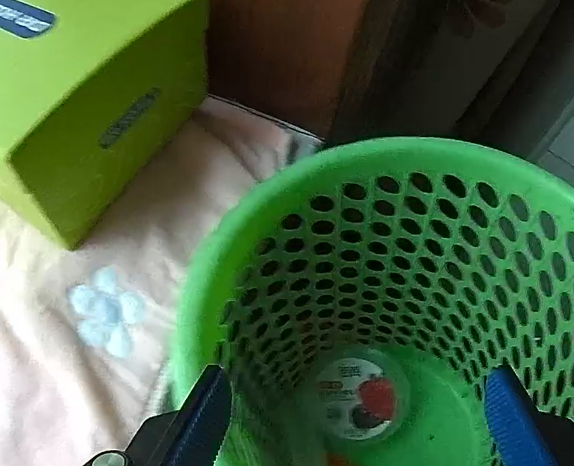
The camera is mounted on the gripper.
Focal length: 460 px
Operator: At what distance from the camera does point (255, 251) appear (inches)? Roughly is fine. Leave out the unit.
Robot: 10
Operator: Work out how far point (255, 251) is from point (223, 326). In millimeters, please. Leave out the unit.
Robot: 45
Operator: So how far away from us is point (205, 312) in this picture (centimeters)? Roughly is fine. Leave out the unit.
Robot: 20
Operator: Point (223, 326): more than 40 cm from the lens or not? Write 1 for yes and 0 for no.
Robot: 0
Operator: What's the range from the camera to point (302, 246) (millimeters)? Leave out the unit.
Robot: 291
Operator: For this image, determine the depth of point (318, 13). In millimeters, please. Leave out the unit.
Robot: 239
